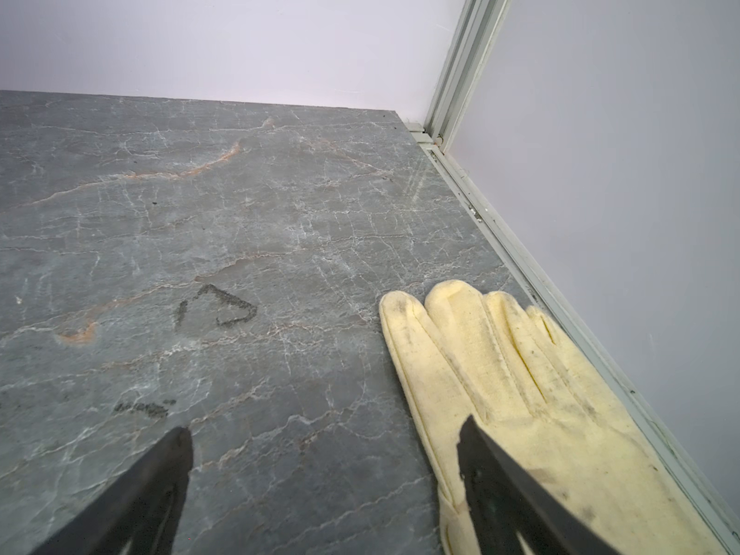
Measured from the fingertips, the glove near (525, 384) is 148 mm away.
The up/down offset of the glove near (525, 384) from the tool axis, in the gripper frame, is 52 mm down.
